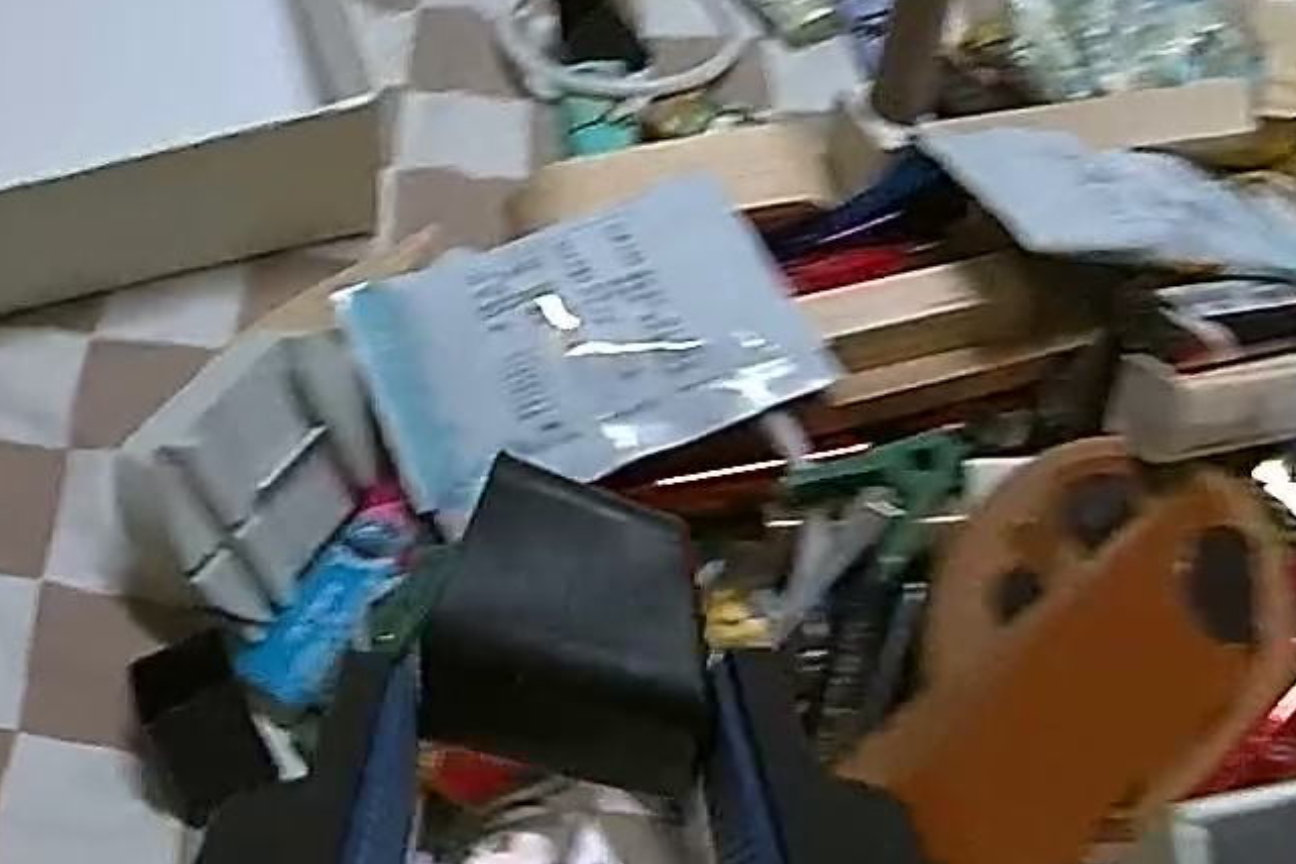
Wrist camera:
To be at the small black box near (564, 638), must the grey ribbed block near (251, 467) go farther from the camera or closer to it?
Closer.

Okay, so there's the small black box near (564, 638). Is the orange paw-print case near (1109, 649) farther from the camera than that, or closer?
Farther.

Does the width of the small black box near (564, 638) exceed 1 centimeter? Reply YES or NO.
YES.

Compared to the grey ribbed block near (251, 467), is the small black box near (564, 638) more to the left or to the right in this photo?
Right.

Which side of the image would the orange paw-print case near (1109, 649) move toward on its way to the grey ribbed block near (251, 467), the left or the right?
Left.

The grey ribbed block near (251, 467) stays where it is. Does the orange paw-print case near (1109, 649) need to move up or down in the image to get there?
Up.

